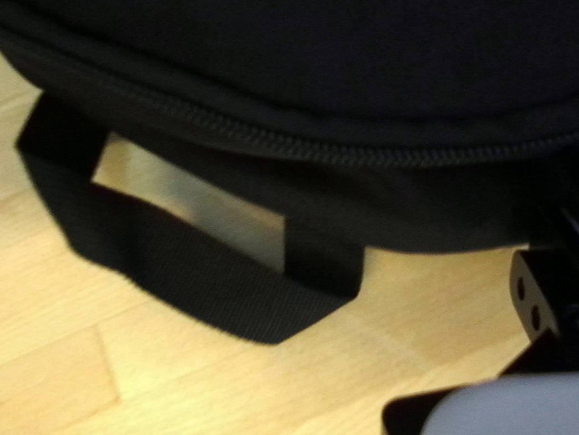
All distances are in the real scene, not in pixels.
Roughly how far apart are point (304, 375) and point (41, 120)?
0.12 m

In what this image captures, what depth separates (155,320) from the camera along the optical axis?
7.95 inches

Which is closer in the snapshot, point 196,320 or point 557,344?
point 557,344

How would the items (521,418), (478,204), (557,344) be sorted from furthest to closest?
(478,204), (557,344), (521,418)

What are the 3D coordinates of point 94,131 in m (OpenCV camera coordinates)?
(-0.067, -0.030, 0.208)

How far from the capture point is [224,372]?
0.19 metres

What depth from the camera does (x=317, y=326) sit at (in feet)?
0.62

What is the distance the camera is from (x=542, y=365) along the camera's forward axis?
0.341 feet

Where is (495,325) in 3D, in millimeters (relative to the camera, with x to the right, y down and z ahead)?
(65, 34, 179)

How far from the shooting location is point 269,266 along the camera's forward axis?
199 mm

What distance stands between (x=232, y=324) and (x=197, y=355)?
0.063ft

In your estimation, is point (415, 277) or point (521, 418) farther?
point (415, 277)

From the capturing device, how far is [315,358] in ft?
0.62

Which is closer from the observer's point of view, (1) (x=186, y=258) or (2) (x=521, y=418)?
(2) (x=521, y=418)

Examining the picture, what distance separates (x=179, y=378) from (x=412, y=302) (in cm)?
8.1

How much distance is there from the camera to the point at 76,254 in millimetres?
211

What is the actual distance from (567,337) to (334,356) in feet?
0.31

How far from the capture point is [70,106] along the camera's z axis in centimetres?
20.2

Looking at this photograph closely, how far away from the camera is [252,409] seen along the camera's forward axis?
191mm

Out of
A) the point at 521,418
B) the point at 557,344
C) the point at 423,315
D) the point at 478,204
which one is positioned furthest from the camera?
the point at 423,315

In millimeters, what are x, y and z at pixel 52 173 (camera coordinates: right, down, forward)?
(-79, -15, 202)

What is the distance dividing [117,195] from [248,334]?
0.07 metres

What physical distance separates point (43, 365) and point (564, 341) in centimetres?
17.2
